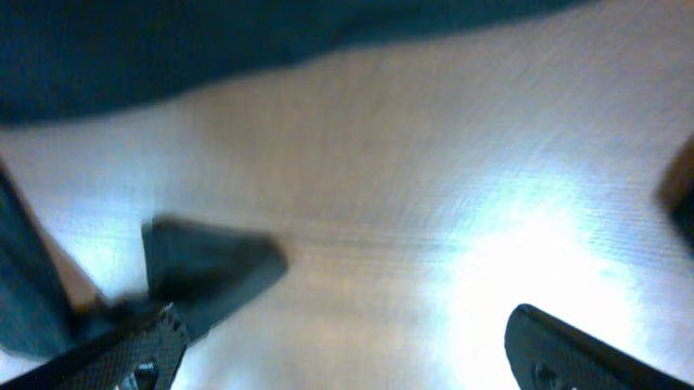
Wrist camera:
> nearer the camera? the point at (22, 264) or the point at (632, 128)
The point at (632, 128).
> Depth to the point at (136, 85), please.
239 millimeters.
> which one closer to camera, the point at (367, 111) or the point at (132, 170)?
The point at (367, 111).
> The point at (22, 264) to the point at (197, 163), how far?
210 millimeters.
